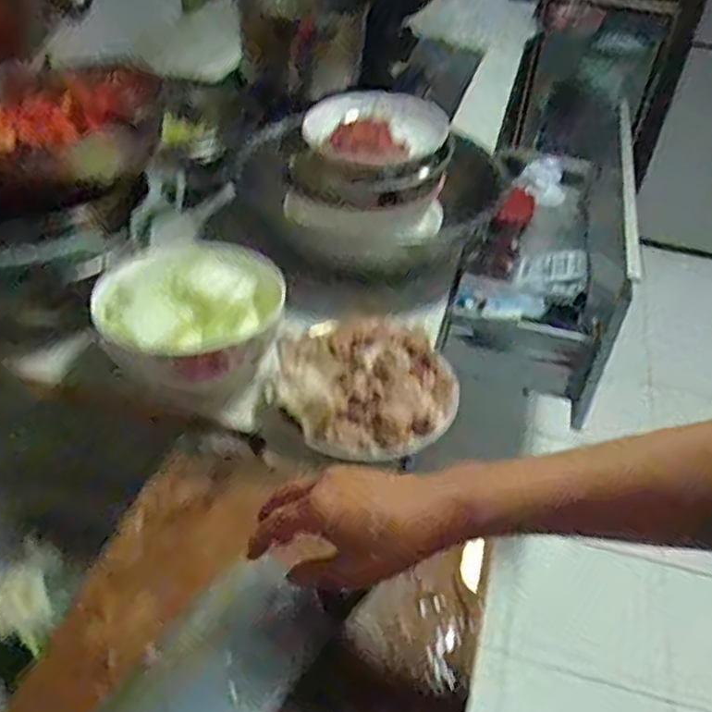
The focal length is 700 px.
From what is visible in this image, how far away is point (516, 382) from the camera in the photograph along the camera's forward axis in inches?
49.70

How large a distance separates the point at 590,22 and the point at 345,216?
2.179 metres

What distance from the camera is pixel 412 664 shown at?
0.478m

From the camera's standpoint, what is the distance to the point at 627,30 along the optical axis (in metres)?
2.464

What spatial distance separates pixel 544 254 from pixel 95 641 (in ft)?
4.072

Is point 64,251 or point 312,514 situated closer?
point 312,514

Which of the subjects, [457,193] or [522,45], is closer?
[457,193]

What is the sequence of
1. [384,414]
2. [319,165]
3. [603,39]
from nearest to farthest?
[384,414] < [319,165] < [603,39]

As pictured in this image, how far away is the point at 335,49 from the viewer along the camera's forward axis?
1113mm

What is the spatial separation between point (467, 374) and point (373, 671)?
84.8 cm

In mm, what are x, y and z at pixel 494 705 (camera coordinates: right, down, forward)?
(249, 627, 1264)

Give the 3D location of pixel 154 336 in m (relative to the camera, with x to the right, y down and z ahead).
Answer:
(-0.177, -0.017, 0.621)

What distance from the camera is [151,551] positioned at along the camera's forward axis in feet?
1.701

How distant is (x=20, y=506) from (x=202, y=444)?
0.241 meters

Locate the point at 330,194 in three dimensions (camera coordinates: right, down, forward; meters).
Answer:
(-0.030, -0.189, 0.826)

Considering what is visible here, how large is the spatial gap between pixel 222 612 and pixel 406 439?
220mm

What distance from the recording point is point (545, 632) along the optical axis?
136.6 cm

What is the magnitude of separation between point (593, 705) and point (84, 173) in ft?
4.034

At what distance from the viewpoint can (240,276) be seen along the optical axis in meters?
0.708

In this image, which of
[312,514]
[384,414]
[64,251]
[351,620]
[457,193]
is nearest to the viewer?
[312,514]

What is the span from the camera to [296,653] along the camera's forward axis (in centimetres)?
46.8

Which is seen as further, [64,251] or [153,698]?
[64,251]

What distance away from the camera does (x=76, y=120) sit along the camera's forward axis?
73.3 centimetres
